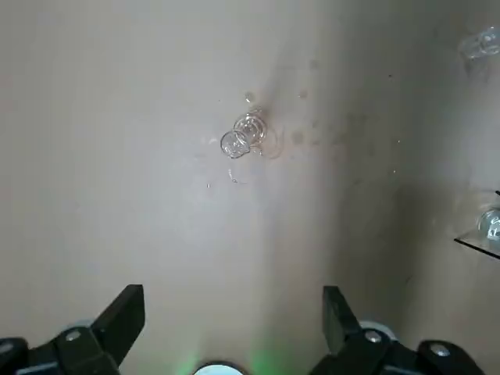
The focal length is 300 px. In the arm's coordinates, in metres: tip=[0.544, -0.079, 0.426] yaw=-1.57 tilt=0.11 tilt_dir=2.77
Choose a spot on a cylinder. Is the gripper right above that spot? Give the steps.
Cylinder: at (244, 135)
Where the gripper would land: (260, 165)
Gap right in the image ≈ -0.029 m
Gap up in the image ≈ 0.057 m
Image right, in the arm's axes = (cos(yaw), sin(yaw)) = (cos(-1.57), sin(-1.57)) = (0.001, -1.000)
Image up, in the arm's axes = (-sin(yaw), cos(yaw)) = (1.000, 0.001)
Move = gap right × image right + gap up × image up = -0.029 × (0.001, -1.000) + 0.057 × (1.000, 0.001) = (0.057, 0.029) m
Goal = tip + move = (0.544, -0.079) + (0.057, 0.029) = (0.601, -0.050) m
Length of the move = √(0.057² + 0.029²) = 0.064 m
Lined up (within 0.02 m)? 0.064 ≥ 0.02, so no
